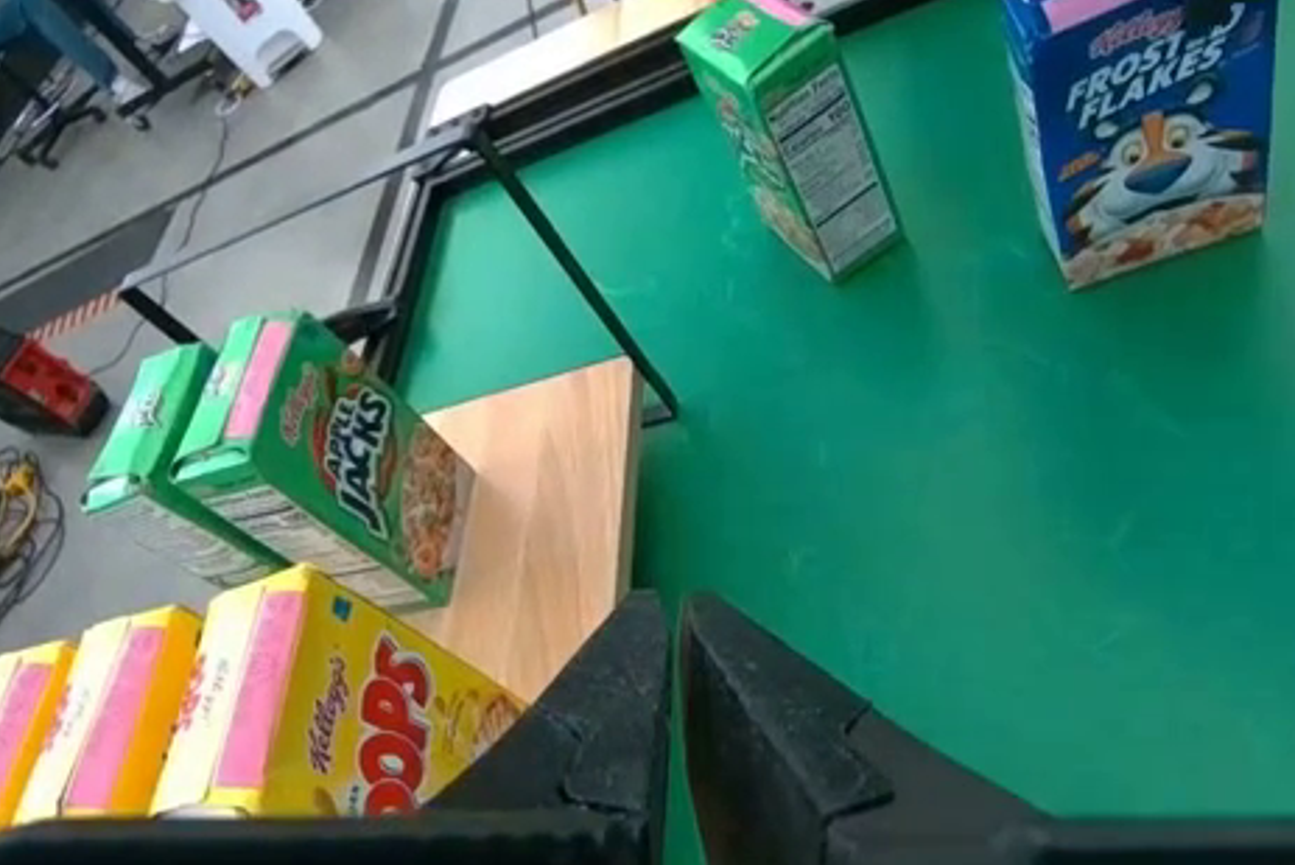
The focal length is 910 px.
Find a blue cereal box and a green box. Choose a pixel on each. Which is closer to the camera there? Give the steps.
Blue cereal box: pixel (1145, 88), depth ≈ 30.4 cm
Green box: pixel (138, 502), depth ≈ 33.6 cm
Comparison: 30.4 < 33.6
Answer: blue cereal box
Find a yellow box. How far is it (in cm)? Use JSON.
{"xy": [93, 779], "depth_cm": 24.9}
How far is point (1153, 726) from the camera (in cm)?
27.9
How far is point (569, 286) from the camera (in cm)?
54.9
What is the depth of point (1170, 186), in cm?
33.3
